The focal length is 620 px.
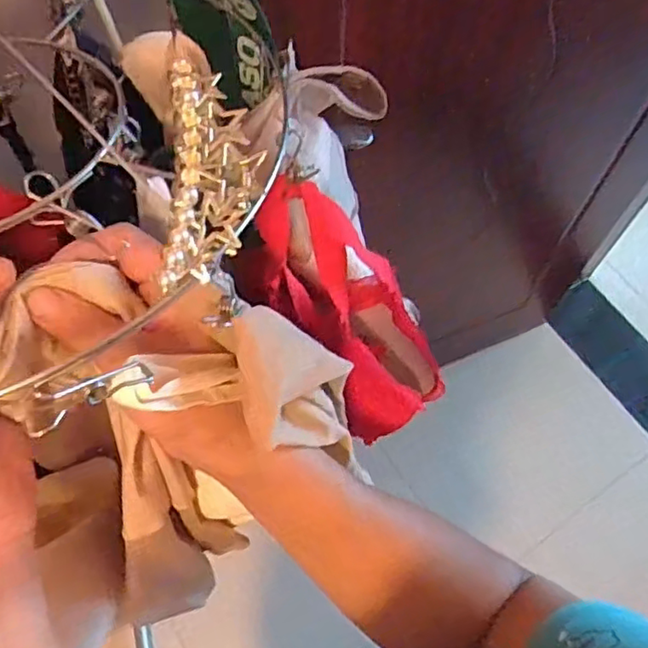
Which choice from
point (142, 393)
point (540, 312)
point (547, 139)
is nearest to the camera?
point (142, 393)

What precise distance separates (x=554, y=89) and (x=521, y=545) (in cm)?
119.9

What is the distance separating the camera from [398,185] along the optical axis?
1477mm

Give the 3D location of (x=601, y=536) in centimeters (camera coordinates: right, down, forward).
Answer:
(69.6, 53.0, 153.6)

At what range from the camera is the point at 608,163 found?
967 mm

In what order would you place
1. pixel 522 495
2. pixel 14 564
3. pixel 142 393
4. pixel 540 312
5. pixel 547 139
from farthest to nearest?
1. pixel 522 495
2. pixel 540 312
3. pixel 547 139
4. pixel 14 564
5. pixel 142 393

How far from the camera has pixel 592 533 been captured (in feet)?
5.09

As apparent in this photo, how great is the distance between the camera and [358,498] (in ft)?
1.15

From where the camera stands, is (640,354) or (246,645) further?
(640,354)

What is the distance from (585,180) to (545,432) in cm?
72.4

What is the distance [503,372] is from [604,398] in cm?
26.2

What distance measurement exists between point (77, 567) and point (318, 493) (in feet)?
0.61

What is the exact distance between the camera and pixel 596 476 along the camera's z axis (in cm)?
148.6

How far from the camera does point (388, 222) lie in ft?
5.00

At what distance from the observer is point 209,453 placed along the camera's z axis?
1.007 ft

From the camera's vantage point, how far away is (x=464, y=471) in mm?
1689

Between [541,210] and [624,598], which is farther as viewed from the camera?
[624,598]

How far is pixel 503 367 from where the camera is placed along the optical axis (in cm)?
156.5

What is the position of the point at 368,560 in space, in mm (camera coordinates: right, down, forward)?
(25, 132, 348)

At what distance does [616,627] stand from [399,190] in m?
1.26

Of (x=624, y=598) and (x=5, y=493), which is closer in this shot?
(x=5, y=493)

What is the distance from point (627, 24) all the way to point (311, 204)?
0.74m

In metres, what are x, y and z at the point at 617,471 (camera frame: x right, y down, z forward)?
(0.687, 0.343, 1.428)
